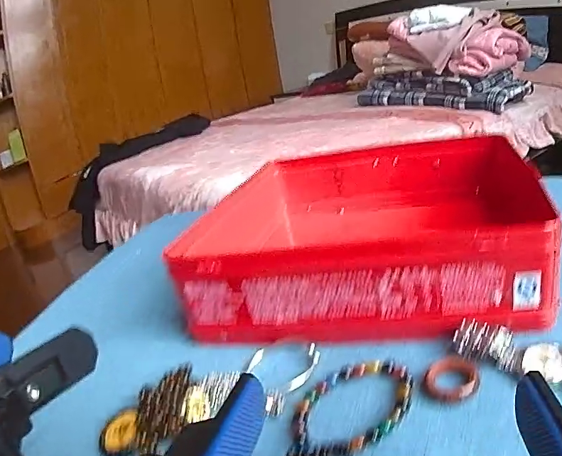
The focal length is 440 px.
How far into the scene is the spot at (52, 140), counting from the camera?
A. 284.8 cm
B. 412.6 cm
A
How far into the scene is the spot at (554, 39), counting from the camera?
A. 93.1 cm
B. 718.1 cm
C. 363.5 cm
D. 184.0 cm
D
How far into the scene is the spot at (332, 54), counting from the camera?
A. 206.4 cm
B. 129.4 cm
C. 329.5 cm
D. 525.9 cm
C
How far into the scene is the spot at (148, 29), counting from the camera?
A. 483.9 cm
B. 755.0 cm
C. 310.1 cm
C
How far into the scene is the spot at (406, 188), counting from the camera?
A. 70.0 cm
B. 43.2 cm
B
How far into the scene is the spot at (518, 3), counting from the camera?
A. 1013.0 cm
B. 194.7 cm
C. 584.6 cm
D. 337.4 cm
B
